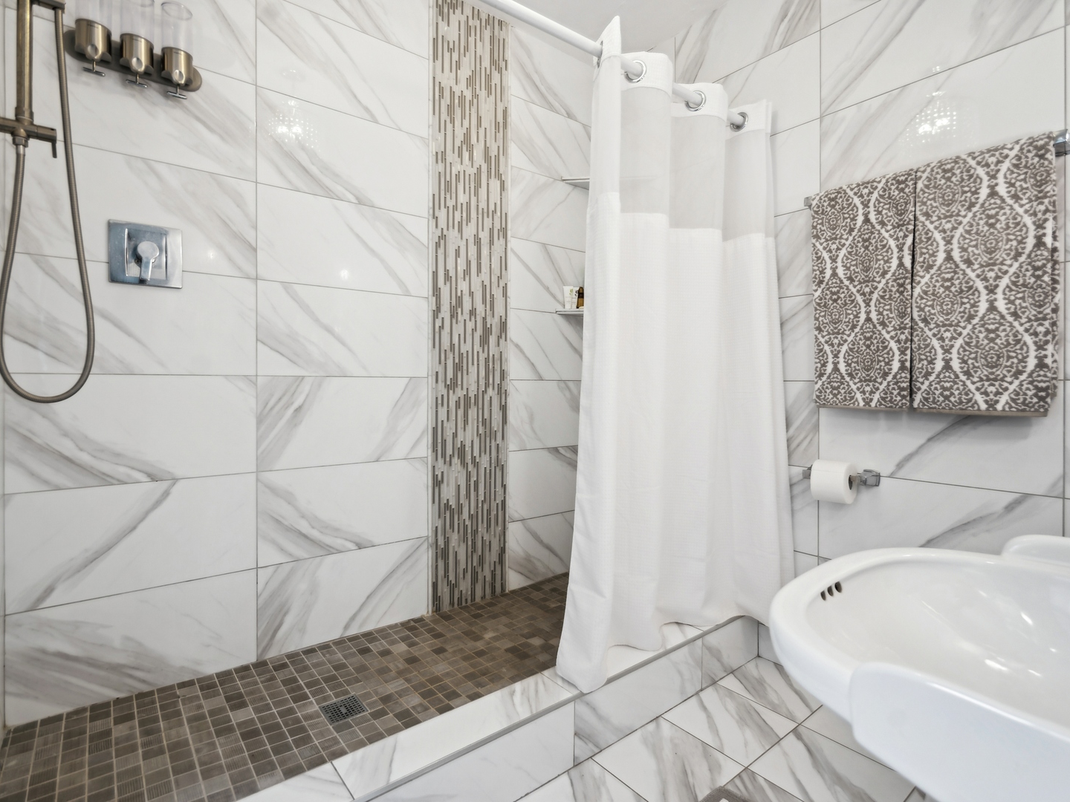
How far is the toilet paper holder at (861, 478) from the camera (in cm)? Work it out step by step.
Edge pixels: (803, 469), (880, 479)
Actual size: about 26.2 cm
Size in the image = sqrt((880 - 803)^2 + (479 - 469)^2) = 78 px
Focal length: about 500 px
Distance from the camera = focal length * actual size / size in the image = 500 * 26.2 / 78 = 167.9 cm
